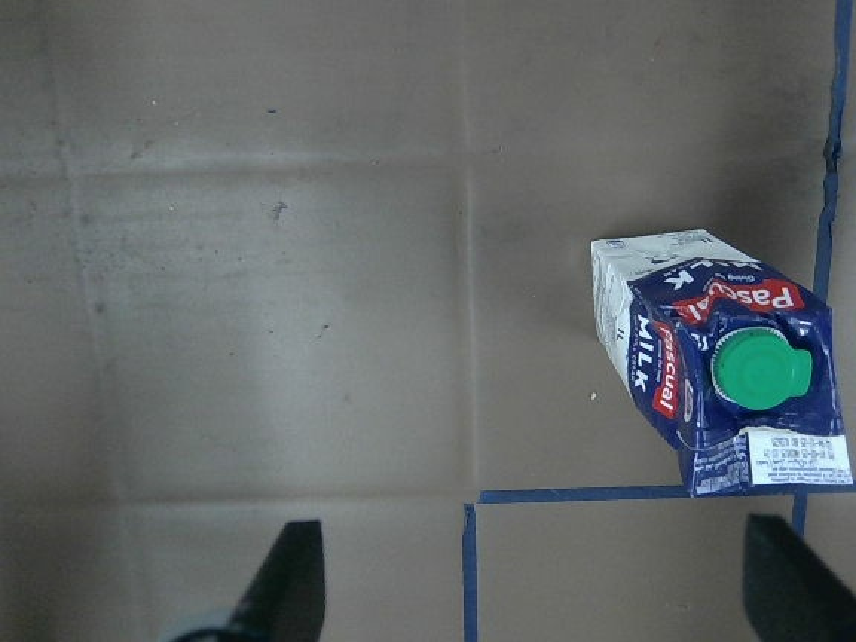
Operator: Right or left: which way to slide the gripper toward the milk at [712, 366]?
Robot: right
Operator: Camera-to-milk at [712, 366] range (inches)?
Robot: 10.9 inches
